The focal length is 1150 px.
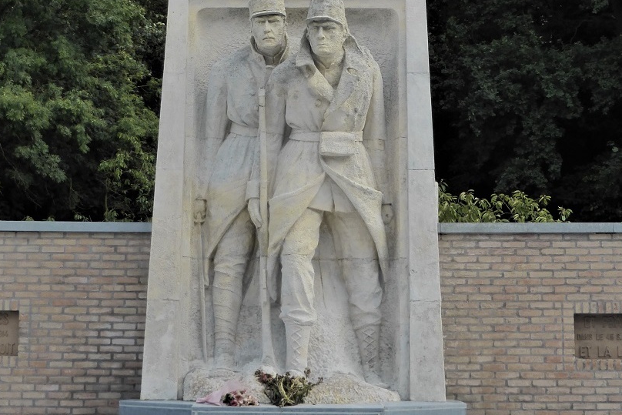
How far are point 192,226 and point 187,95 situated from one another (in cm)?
112

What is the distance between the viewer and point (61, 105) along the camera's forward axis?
57.9 ft

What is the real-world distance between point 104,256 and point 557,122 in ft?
35.3

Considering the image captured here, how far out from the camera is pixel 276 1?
952 cm

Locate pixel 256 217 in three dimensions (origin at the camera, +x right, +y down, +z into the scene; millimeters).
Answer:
(-446, 82, 9475)

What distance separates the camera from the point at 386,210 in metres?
9.61

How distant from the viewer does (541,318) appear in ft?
35.9

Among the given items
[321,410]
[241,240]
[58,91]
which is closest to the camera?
[321,410]

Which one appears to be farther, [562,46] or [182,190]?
[562,46]

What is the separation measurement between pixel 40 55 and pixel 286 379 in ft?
36.5

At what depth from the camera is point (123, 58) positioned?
65.4ft

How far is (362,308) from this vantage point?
952 centimetres

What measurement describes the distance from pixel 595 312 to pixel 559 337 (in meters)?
0.41

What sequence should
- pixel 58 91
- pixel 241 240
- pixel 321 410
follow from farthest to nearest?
pixel 58 91 → pixel 241 240 → pixel 321 410

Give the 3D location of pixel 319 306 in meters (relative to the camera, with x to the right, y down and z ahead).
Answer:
(0.07, 0.82, 9.61)

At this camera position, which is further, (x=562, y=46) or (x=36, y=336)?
(x=562, y=46)

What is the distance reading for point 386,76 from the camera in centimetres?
991

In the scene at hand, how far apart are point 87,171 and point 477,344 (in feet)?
33.4

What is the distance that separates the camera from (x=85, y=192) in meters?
19.5

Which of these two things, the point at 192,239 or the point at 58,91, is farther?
the point at 58,91

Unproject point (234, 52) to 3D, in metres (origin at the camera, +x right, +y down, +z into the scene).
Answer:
(-0.66, -1.33, 9.87)

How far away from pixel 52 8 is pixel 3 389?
30.5 ft

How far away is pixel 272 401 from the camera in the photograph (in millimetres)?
8488
